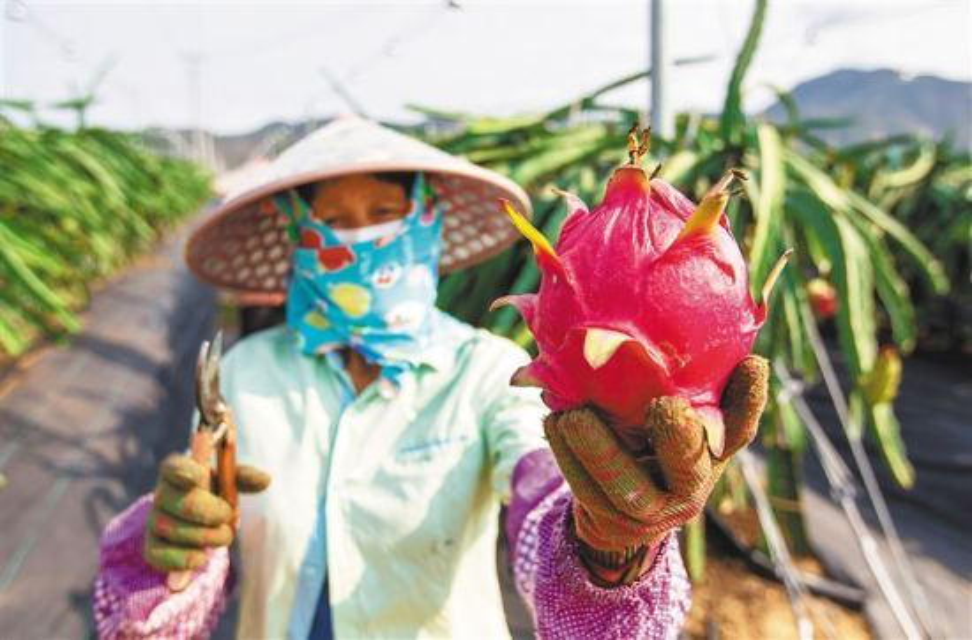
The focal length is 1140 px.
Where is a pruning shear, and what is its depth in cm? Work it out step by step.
Location: (212, 437)
Opposite edges: (188, 586), (220, 331)
Apparent span = √((220 - 188)² + (586 - 331)²) = 257 px
Actual span ≈ 20.4 cm
Depth = focal length × actual span / apparent span = 1140 × 20.4 / 257 = 90.5 cm
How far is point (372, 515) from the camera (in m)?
0.998
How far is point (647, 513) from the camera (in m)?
0.680
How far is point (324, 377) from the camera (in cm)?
107.2
